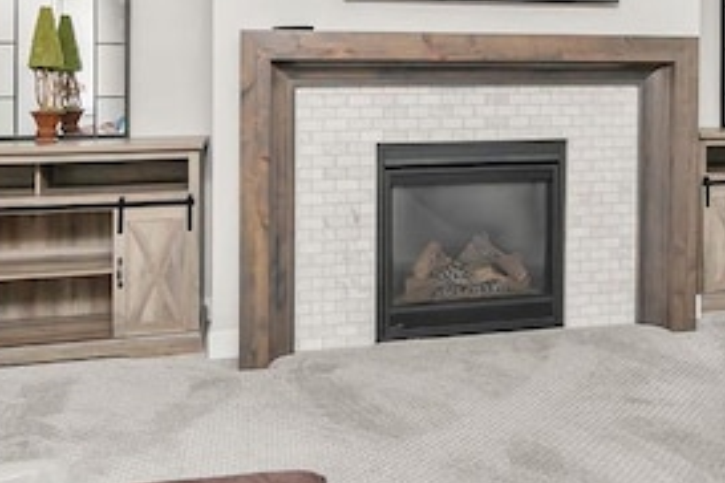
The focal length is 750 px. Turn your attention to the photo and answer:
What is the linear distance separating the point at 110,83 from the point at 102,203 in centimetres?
73

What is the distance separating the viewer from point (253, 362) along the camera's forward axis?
10.5 ft

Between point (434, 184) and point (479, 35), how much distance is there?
0.71 metres

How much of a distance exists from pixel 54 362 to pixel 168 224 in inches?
27.6

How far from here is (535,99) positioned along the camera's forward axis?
340 centimetres

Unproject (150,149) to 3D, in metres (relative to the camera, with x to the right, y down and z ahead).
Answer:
(-0.86, -0.39, 3.15)

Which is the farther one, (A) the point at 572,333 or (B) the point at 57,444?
(A) the point at 572,333

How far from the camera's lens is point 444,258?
352 cm

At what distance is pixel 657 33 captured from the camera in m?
3.35

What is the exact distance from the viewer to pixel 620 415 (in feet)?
8.67

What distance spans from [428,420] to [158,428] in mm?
899

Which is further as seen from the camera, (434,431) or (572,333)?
(572,333)

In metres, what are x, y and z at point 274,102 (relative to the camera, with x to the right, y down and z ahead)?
(-0.36, -0.60, 3.14)

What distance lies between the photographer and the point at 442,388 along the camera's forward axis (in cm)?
292

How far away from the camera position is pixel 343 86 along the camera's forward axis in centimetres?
325

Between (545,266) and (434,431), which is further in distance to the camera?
(545,266)

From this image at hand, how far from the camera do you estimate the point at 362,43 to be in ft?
9.96

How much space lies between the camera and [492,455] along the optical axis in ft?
7.90

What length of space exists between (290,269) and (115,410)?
33.9 inches

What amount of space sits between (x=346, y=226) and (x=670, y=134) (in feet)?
5.11

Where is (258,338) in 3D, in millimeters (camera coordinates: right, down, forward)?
(-404, 367, 3184)
